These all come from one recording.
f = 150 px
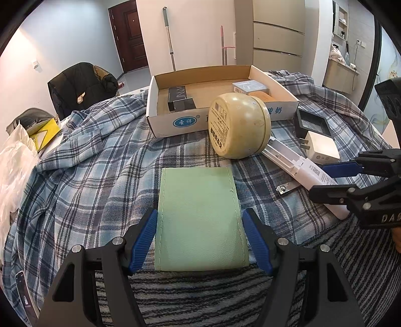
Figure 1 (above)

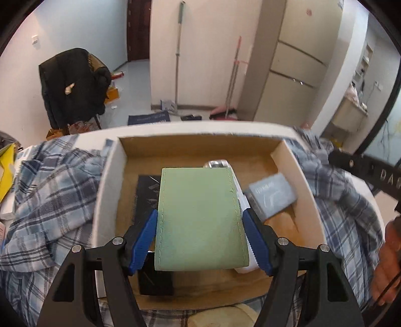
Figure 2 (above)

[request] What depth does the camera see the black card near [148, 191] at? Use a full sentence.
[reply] The black card near [148, 191] appears at a camera distance of 16.1 centimetres.
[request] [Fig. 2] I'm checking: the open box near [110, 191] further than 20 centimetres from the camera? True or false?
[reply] False.
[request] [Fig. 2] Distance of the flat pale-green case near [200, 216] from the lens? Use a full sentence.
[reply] From where the picture was taken, the flat pale-green case near [200, 216] is about 11.9 centimetres away.
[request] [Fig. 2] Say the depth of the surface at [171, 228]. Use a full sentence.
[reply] The estimated depth of the surface at [171, 228] from the camera is 11.0 centimetres.
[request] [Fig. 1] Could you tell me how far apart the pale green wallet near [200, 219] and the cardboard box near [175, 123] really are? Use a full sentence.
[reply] Between the pale green wallet near [200, 219] and the cardboard box near [175, 123], the distance is 13.1 centimetres.
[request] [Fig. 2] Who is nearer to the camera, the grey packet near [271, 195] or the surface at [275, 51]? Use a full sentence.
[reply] Checking the grey packet near [271, 195] against the surface at [275, 51], the one with less depth is the grey packet near [271, 195].
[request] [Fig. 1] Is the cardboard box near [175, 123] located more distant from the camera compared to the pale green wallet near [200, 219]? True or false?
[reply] True.
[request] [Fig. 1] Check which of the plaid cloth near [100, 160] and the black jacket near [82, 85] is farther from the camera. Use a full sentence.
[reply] Between the plaid cloth near [100, 160] and the black jacket near [82, 85], the greater distance from the camera belongs to the black jacket.
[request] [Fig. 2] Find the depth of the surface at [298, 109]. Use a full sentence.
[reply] The surface at [298, 109] has a depth from the camera of 108.4 centimetres.
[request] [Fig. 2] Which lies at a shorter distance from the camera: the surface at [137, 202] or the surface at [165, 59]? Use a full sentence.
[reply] Looking at the surface at [137, 202] and the surface at [165, 59], the camera sits closer to the surface at [137, 202].
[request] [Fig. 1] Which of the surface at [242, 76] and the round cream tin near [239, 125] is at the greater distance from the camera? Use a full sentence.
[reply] Given the surface at [242, 76] and the round cream tin near [239, 125], the farther one from the lens is the surface at [242, 76].
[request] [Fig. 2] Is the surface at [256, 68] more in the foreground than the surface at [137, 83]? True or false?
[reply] True.
